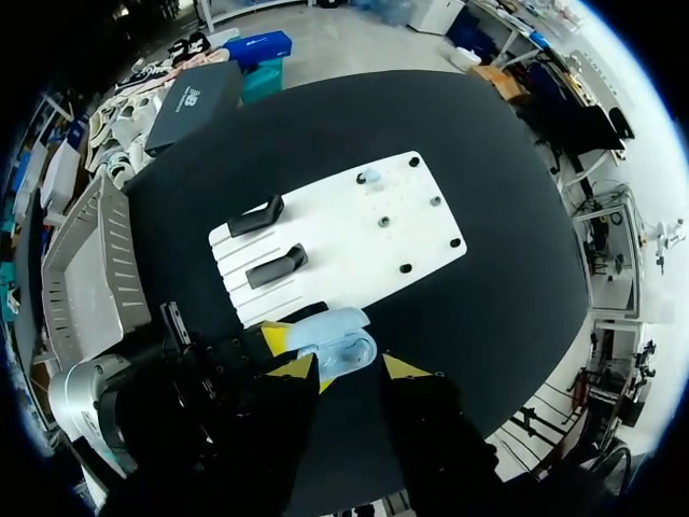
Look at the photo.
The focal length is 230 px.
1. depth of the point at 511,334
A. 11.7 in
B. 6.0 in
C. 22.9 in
A
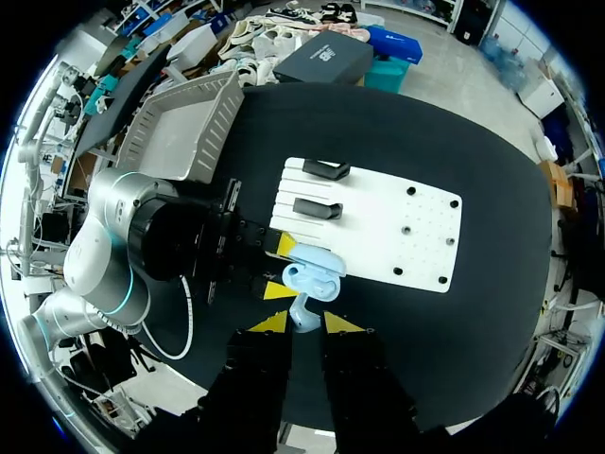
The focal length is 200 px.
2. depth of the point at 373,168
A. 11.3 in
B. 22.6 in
A
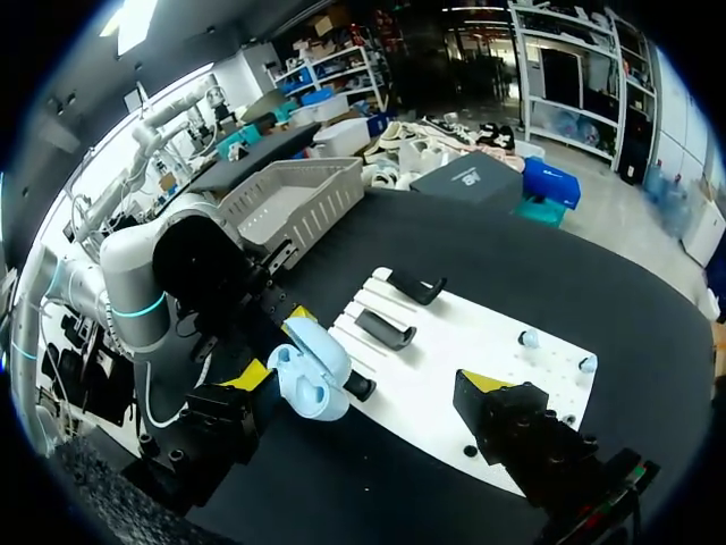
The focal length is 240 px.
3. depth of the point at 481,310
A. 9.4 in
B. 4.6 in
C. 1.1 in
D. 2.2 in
A
